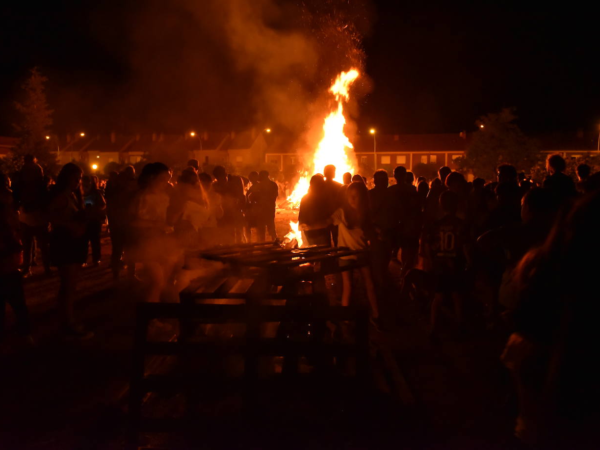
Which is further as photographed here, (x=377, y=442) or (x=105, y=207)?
(x=105, y=207)

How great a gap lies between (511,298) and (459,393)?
56.3 inches

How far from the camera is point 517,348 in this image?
2.25 m

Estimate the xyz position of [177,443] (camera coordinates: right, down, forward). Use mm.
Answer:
(-880, 1570, 3521)

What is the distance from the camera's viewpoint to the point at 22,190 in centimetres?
927

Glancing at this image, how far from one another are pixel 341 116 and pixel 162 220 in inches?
595

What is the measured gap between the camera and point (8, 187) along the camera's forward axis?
28.6 feet

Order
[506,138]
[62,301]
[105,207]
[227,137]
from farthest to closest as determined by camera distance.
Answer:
1. [227,137]
2. [506,138]
3. [105,207]
4. [62,301]

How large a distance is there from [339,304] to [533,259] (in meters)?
5.42

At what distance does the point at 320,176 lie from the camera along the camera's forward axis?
7290 mm

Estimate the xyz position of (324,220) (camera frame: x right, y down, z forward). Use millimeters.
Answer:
(353, -63, 7107)

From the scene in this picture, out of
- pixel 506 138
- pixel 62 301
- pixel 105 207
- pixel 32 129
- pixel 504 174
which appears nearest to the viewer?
pixel 62 301

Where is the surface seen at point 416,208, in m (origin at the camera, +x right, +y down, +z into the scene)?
(2.04, -0.28, 8.68)

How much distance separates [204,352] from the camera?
348cm

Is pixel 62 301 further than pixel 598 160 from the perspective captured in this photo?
No

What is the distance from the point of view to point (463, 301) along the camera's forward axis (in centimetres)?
623

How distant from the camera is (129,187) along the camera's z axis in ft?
29.6

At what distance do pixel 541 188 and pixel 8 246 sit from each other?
556cm

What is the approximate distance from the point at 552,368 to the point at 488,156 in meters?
53.7

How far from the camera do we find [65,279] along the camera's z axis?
569 cm

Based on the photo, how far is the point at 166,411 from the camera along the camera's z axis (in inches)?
160

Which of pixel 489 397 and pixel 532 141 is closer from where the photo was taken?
pixel 489 397

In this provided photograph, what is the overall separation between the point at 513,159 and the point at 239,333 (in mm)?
51711
